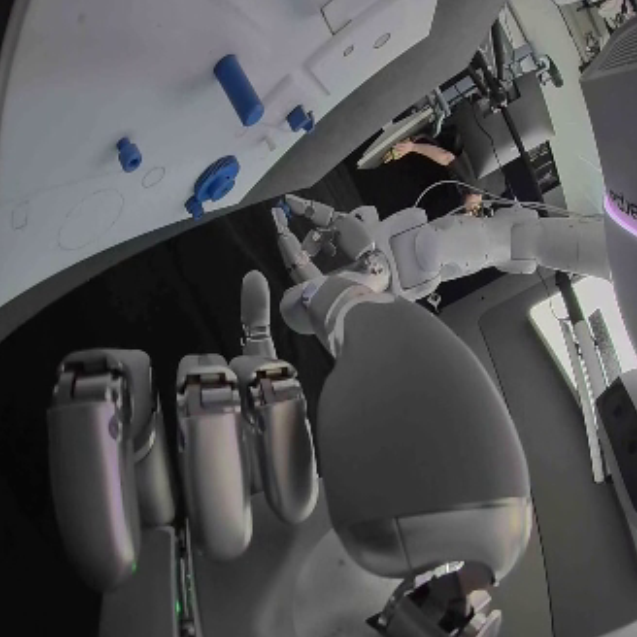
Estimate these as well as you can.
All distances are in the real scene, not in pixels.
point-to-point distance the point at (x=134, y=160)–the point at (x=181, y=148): 70 mm.
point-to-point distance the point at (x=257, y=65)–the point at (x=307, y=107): 134 mm.
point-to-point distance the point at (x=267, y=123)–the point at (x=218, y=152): 58 mm.
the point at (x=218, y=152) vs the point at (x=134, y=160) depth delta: 119 mm.
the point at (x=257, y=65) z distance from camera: 162 mm.
